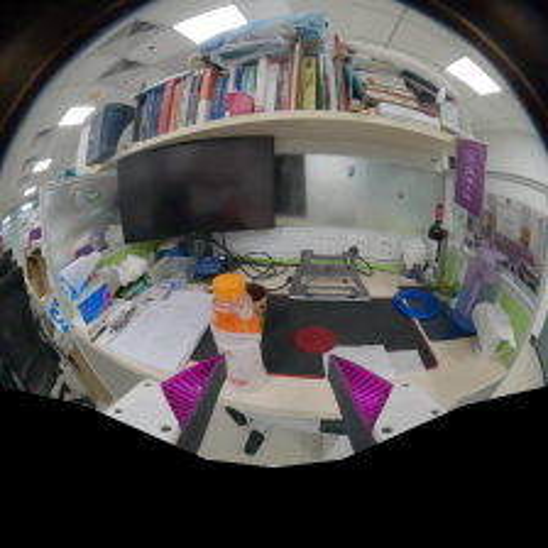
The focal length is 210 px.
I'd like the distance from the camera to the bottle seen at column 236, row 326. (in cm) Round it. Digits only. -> 25
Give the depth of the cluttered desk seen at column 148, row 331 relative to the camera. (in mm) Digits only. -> 423
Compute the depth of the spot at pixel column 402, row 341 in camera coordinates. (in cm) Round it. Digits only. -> 39
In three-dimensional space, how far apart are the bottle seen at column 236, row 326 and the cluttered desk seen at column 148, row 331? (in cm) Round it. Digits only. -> 31
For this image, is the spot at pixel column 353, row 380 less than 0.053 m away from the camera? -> No
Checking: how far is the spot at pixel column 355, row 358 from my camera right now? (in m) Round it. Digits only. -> 0.36
